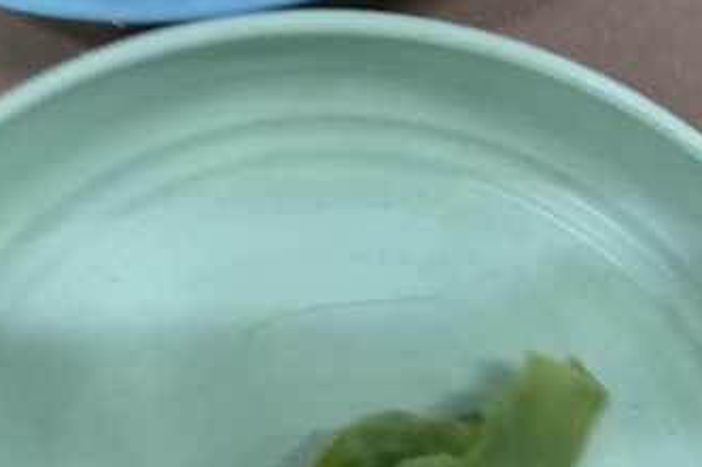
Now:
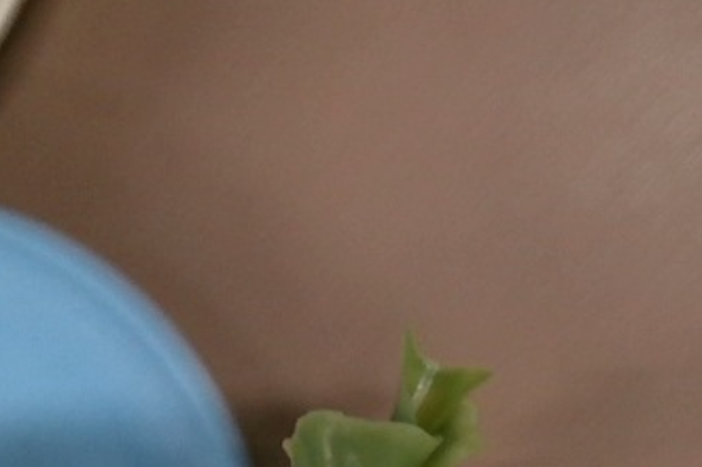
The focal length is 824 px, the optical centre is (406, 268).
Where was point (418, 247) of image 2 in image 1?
out of view
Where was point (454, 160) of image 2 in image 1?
out of view
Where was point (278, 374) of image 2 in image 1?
out of view
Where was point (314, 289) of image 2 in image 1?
out of view
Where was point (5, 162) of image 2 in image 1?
out of view
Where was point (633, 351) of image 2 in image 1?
out of view
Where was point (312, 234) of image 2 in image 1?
out of view
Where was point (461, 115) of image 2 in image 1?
out of view
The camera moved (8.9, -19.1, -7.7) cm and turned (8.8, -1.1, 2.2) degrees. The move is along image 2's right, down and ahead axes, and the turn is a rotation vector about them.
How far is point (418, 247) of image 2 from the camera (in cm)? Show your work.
Same point in image 1: out of view, so can't triangulate
Depth ≈ 22.3 cm
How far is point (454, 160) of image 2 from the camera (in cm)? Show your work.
Same point in image 1: out of view, so can't triangulate
Depth ≈ 22.3 cm
